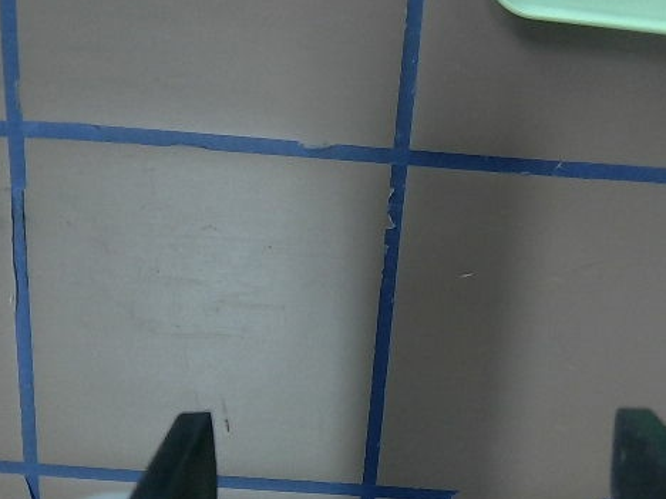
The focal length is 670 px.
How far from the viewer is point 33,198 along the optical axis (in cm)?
43.0

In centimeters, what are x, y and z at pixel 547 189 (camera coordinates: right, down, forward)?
(13.6, -3.8, 41.8)

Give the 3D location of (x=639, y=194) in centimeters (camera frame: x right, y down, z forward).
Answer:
(19.5, -3.5, 41.6)

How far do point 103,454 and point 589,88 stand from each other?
15.95 inches

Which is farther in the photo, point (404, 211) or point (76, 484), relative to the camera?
point (76, 484)

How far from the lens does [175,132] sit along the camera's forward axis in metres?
0.42

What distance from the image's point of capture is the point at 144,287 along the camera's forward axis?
1.443 ft

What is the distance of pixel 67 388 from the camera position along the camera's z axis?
18.10 inches

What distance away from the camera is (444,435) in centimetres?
45.8

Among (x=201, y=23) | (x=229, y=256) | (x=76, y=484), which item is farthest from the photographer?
(x=76, y=484)

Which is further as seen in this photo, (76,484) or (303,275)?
(76,484)

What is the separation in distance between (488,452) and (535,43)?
0.28m

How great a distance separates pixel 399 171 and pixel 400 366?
131 millimetres

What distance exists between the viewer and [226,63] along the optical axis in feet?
1.33

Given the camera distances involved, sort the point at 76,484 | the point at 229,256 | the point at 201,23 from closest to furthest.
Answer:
the point at 201,23 < the point at 229,256 < the point at 76,484

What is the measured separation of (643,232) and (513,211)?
0.285 ft

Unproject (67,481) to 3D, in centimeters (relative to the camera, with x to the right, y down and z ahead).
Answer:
(-18.8, 16.5, 47.6)

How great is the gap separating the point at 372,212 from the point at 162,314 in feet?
0.50

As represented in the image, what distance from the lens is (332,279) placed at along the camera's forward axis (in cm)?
43.4

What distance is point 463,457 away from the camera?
1.515 feet

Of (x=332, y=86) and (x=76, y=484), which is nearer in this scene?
(x=332, y=86)

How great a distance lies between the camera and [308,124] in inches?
16.26

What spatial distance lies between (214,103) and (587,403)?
317 millimetres
